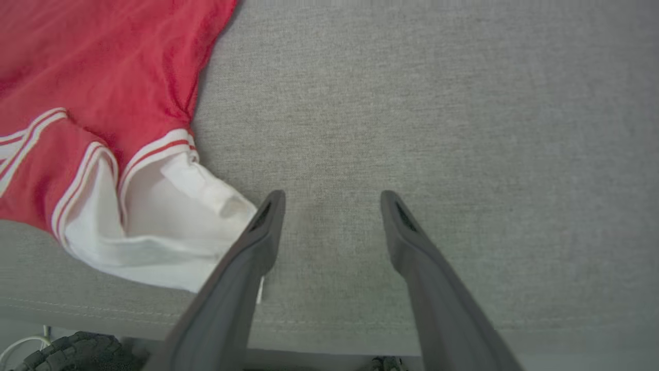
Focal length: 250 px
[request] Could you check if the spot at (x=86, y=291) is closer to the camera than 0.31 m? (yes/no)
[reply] yes
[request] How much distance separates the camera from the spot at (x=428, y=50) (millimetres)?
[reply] Close to 145 mm.
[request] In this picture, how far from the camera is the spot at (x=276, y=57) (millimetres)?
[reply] Depth: 156 mm.
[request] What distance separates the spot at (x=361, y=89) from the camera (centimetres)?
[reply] The depth is 14.5 cm.
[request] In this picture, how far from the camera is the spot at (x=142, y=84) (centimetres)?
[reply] About 15.9 cm from the camera.
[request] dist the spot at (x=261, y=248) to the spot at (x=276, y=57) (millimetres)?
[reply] ~124 mm
